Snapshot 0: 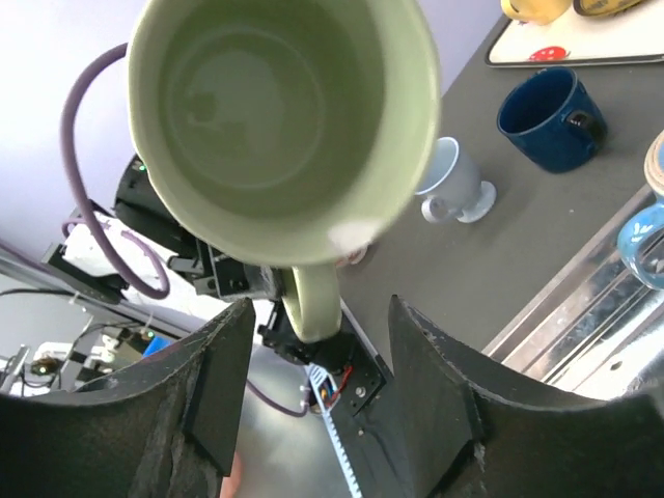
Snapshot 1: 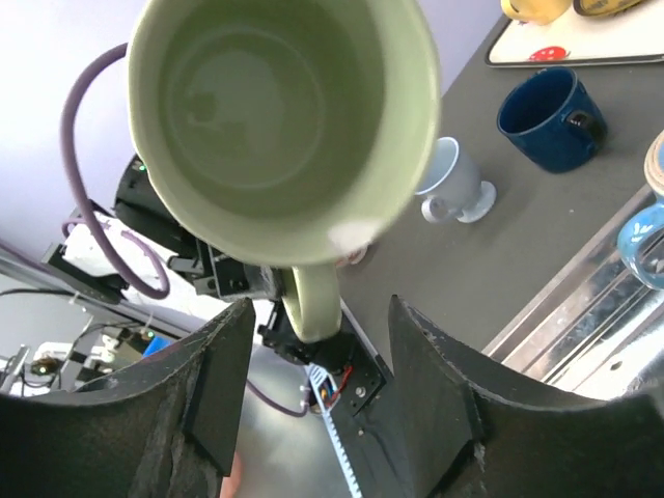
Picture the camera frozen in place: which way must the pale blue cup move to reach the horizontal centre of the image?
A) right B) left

B

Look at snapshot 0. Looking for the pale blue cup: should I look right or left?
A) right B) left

A

